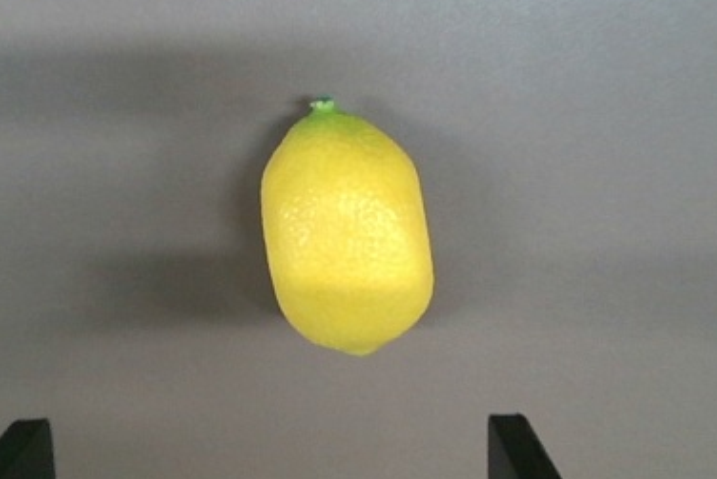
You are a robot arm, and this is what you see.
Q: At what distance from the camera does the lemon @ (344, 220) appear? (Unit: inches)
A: Its depth is about 9.3 inches.
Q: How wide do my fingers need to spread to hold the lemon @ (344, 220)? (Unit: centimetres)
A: roughly 5.4 centimetres
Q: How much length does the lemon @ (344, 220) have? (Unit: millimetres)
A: It's 94 millimetres long.
